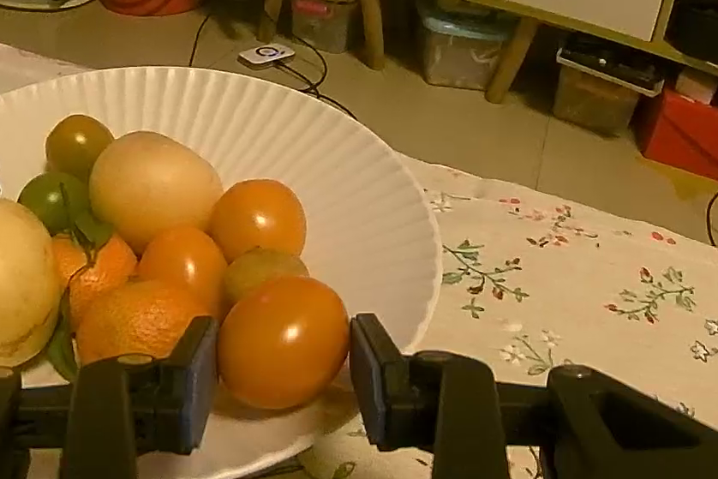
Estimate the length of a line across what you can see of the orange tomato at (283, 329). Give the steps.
Real size ≈ 3.0 cm
Endpoints: (283, 277), (283, 409)
Size in the image = 409 − 277 = 132 px
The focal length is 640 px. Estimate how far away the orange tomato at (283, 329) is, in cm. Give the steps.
Distance from the camera = focal length × real size / size in the image = 640 × 3.0 / 132 = 14.5 cm
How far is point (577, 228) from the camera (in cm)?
27.9
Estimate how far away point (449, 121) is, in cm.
102.1
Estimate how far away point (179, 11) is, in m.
1.334
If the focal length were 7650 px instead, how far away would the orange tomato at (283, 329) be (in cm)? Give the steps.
Distance from the camera = focal length × real size / size in the image = 7650 × 3.0 / 132 = 173.9 cm
